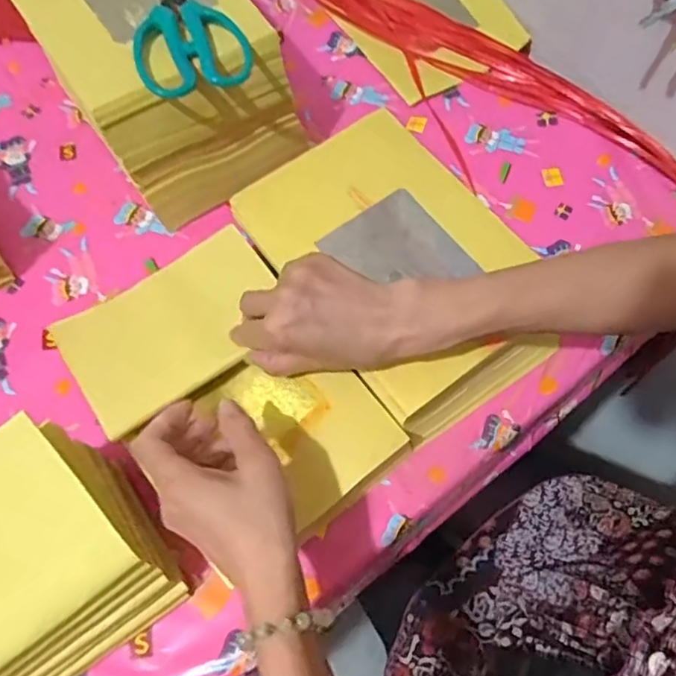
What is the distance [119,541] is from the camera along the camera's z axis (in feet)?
1.213

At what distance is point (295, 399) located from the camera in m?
0.446

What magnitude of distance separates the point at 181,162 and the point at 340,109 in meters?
0.189

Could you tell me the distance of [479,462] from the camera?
45.7cm

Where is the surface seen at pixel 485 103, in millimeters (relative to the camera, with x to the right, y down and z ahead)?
(156, -243, 611)

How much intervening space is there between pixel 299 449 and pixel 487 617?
313mm

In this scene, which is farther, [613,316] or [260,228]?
[260,228]

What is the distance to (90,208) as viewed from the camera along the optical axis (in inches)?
23.46

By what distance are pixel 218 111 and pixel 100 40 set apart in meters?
0.096

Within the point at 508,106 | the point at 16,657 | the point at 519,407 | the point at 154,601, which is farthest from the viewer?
the point at 508,106

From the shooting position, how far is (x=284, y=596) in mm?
318

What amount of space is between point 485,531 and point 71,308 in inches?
18.25

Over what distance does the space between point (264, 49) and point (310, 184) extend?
113mm

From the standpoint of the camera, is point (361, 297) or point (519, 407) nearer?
point (361, 297)

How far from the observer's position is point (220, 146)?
21.28 inches

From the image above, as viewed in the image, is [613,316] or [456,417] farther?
[456,417]

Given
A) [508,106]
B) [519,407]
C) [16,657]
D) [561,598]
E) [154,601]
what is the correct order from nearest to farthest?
[16,657]
[154,601]
[519,407]
[561,598]
[508,106]

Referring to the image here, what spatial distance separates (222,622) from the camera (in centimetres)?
43.1

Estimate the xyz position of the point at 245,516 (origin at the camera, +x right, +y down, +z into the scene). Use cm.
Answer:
(-5.0, 10.1, 33.7)

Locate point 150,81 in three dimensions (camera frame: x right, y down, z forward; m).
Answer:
(-0.134, -0.188, 0.466)

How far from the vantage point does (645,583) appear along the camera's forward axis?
0.443 m

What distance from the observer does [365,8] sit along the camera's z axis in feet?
2.173

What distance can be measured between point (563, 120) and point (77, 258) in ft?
1.591
